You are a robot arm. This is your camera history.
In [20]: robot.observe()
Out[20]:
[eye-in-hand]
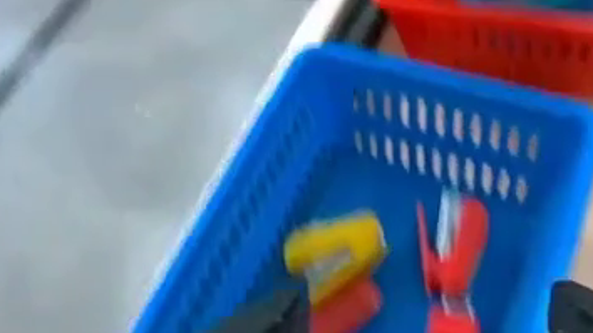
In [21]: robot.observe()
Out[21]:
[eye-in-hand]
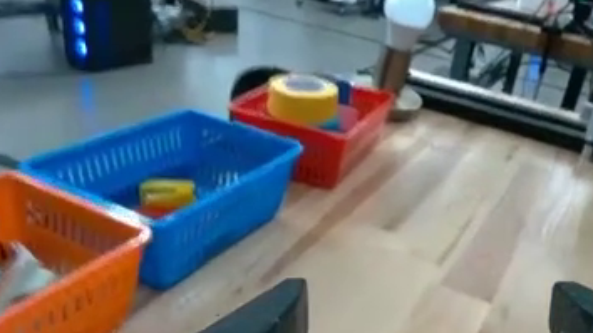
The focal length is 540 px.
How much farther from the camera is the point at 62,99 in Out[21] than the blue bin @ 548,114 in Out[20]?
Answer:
2.93 metres
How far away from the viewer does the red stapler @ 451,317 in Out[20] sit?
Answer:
0.17 metres
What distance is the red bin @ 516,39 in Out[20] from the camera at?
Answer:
0.20 metres
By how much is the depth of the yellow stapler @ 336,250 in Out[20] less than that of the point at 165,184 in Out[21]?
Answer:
0.23 metres
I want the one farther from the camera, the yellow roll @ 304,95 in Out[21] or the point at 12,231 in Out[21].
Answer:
The yellow roll @ 304,95 in Out[21]
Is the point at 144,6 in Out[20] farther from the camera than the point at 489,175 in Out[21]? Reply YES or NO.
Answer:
YES
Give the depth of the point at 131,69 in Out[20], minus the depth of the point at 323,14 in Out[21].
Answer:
-3.36 metres
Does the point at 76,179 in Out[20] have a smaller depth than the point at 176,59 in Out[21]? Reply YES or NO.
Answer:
YES
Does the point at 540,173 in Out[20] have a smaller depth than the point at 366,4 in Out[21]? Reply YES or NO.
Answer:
YES
